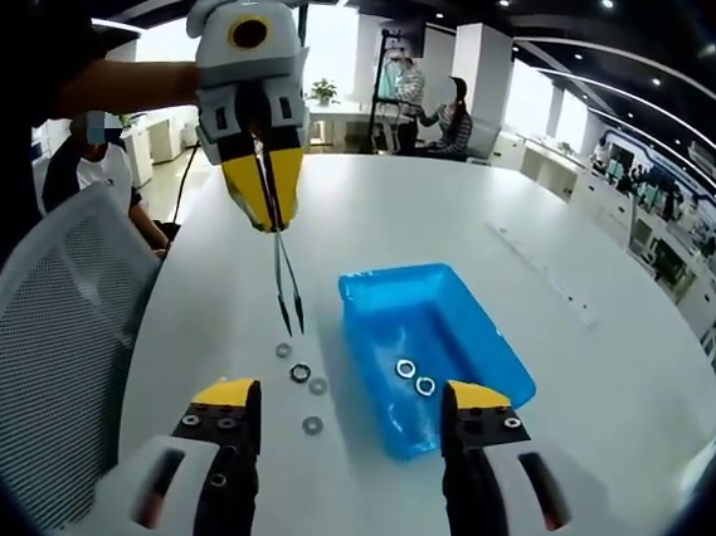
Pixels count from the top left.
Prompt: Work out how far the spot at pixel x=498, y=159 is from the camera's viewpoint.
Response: The spot at pixel x=498, y=159 sits about 2893 mm away.

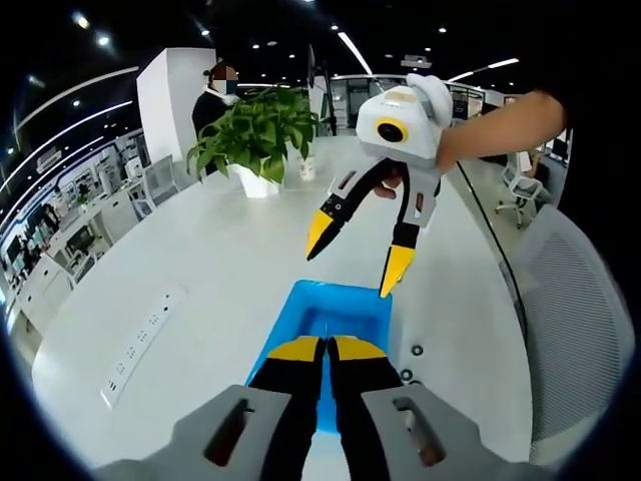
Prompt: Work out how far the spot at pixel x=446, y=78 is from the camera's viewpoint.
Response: The spot at pixel x=446, y=78 sits about 3616 mm away.

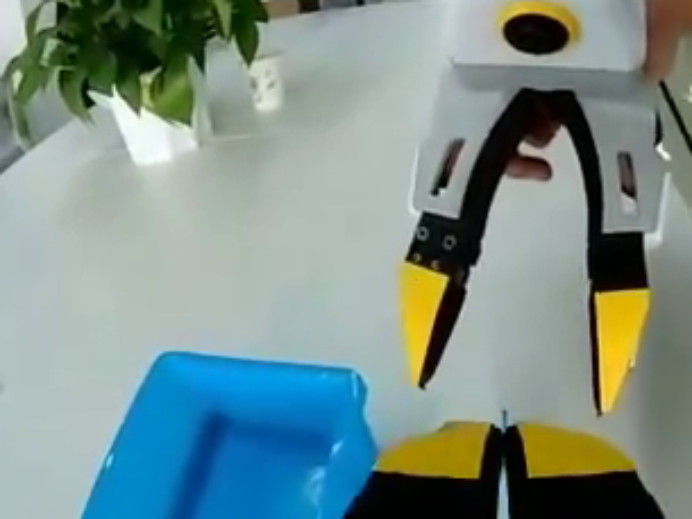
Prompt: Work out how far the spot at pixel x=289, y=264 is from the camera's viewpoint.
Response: The spot at pixel x=289, y=264 sits about 385 mm away.

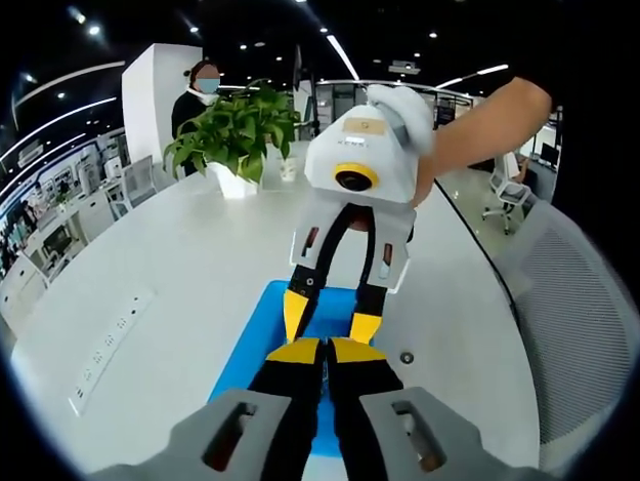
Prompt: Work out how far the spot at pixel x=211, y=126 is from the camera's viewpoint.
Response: The spot at pixel x=211, y=126 sits about 438 mm away.

